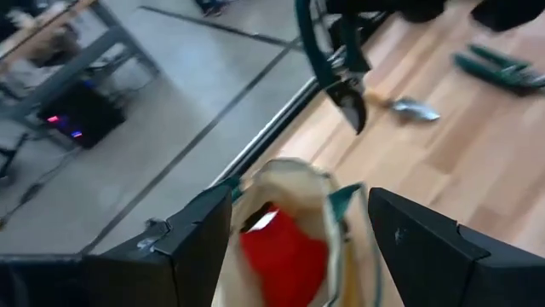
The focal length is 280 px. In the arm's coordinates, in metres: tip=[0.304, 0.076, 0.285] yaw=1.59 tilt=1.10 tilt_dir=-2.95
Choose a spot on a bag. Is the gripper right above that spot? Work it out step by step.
Bag: at (288, 184)
Going straight down, the gripper lands: below the image
Gap right in the image ~ -0.047 m
Gap up in the image ~ 0.126 m
Image right, in the arm's axes = (cos(yaw), sin(yaw)) = (cos(1.59), sin(1.59)) = (-0.019, 1.000)
Image up, in the arm's axes = (-sin(yaw), cos(yaw)) = (-1.000, -0.019)
Move = gap right * image right + gap up * image up = -0.047 * (-0.019, 1.000) + 0.126 * (-1.000, -0.019) = (-0.125, -0.049) m
Target = tip + move = (0.304, 0.076) + (-0.125, -0.049) = (0.179, 0.027) m
Distance to move = sqrt((-0.125)**2 + (-0.049)**2) = 0.134 m
Lined up (within 0.02 m)? 0.134 >= 0.02, so no
